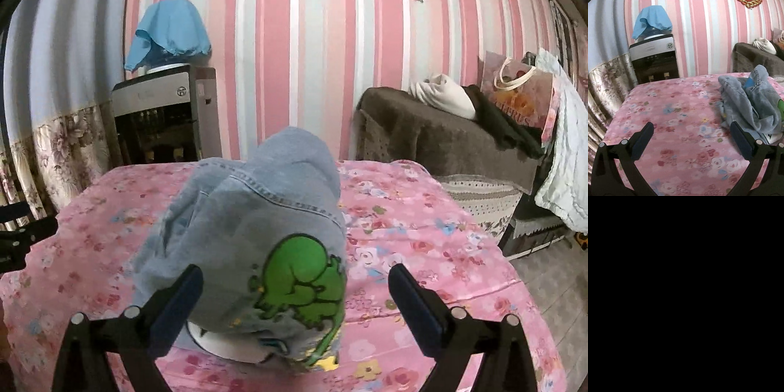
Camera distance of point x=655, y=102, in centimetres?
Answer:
40.5 cm
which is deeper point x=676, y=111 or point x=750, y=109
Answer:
point x=676, y=111
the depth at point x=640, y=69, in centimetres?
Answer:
63.7 cm
